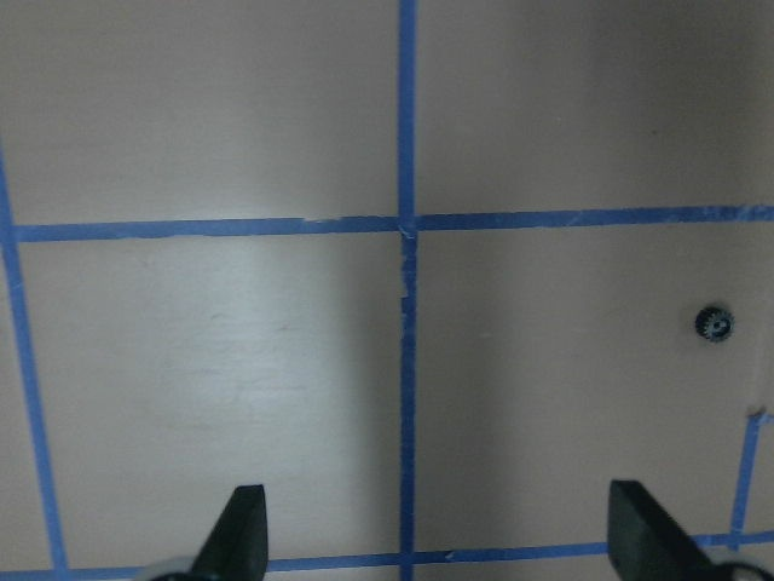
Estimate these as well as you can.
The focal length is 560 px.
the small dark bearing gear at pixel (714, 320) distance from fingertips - 29 centimetres.
